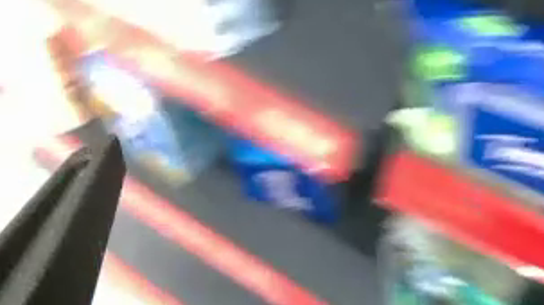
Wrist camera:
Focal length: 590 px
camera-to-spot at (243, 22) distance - 0.473 meters
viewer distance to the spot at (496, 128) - 0.329 meters
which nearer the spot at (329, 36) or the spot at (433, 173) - the spot at (433, 173)
